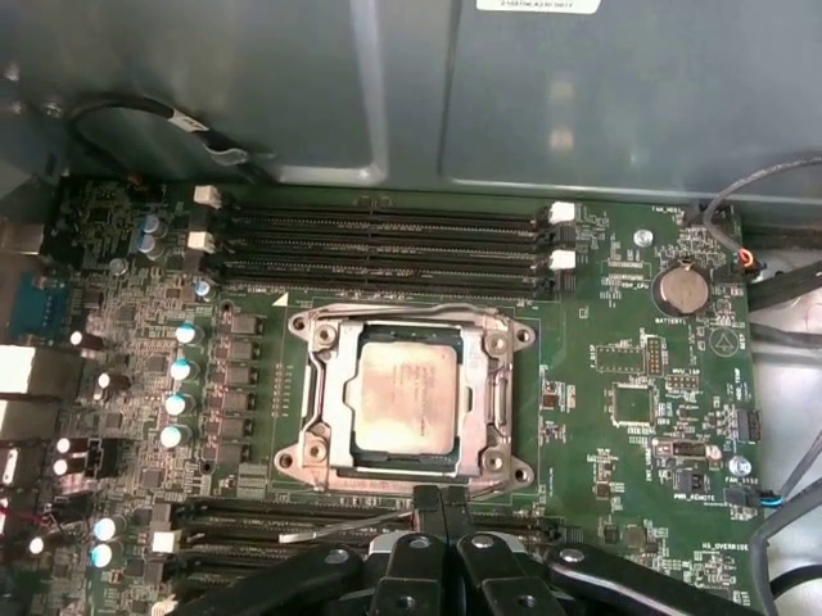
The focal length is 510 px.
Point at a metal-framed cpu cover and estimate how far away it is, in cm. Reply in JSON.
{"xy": [496, 384], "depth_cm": 20.3}
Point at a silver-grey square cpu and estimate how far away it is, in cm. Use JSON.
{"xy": [409, 406], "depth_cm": 20.0}
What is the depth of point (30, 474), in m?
0.196
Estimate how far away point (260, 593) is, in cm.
9.0
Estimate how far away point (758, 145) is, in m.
0.180
